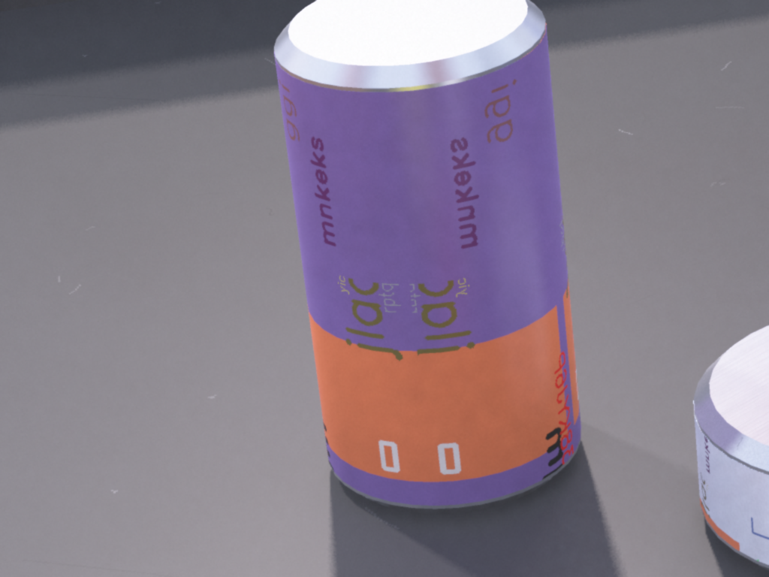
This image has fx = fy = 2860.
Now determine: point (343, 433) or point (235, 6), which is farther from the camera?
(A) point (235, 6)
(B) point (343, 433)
A
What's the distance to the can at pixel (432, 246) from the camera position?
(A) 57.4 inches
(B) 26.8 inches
B
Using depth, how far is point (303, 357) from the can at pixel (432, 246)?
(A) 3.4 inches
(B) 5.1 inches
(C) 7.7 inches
B
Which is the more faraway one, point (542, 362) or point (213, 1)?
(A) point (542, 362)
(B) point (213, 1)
B
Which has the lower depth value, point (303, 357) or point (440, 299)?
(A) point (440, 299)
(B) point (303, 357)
A
